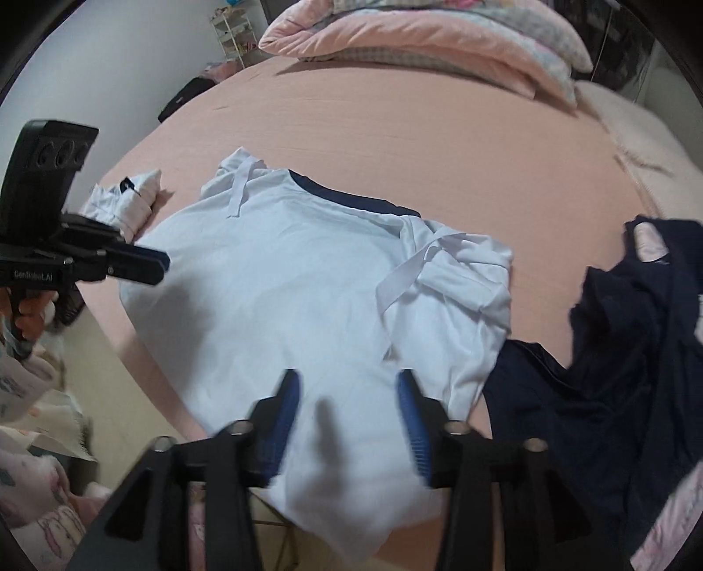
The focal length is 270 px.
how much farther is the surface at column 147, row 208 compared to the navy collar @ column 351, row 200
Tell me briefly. Close to 79 millimetres.
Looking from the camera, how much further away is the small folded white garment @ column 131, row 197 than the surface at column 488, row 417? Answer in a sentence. It's 136 millimetres farther away.
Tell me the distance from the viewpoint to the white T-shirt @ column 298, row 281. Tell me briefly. Looks like 206 millimetres.
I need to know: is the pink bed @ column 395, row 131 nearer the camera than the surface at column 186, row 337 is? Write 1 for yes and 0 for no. 0
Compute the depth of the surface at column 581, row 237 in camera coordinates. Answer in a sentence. The camera is 205 millimetres from the surface at column 581, row 237.
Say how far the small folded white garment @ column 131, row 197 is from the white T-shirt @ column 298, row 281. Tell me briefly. Somewhere around 338 millimetres.
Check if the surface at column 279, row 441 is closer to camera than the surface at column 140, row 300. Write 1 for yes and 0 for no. 1
